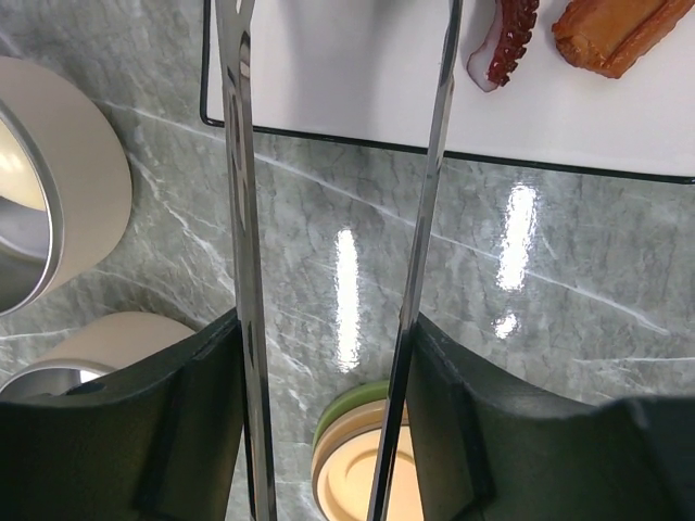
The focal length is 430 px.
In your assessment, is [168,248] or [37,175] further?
[168,248]

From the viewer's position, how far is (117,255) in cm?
24.7

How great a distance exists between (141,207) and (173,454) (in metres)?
0.188

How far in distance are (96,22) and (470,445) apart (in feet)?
0.799

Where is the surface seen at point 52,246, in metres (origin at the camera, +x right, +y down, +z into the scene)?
(-0.122, -0.007, 0.174)

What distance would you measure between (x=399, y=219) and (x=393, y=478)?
5.91 inches

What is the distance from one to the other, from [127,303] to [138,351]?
0.177ft

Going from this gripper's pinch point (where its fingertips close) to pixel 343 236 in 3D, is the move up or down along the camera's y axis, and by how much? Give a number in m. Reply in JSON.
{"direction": "up", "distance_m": 0.032}

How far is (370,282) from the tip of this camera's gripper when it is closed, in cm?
8.9

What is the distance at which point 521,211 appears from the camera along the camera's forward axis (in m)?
0.212

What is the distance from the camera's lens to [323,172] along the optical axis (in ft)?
0.710

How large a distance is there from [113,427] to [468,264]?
19.4 cm

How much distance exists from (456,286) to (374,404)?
0.081 metres

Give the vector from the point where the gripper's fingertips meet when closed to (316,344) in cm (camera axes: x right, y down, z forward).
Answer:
(-1.2, 3.1, 10.4)

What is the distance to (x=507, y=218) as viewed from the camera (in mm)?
214

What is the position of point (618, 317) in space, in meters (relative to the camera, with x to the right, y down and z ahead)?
(0.147, 0.029, 0.227)

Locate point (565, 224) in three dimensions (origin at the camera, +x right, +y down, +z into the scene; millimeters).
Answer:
(110, -20, 212)

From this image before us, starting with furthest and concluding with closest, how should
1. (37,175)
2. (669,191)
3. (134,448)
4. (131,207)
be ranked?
1. (131,207)
2. (669,191)
3. (37,175)
4. (134,448)

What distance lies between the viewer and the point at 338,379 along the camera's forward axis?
26.1 cm

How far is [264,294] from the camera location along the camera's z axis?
0.245 m

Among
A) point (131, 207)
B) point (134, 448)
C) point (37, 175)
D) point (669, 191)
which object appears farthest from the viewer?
point (131, 207)

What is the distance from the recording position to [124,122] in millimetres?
218

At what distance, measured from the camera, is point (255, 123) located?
7.41 inches

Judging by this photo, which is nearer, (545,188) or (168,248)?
(545,188)

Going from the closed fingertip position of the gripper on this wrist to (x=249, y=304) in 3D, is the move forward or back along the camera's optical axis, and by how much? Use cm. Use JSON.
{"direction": "back", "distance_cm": 2.3}

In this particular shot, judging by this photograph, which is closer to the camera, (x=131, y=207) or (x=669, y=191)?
(x=669, y=191)

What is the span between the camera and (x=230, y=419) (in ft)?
0.382
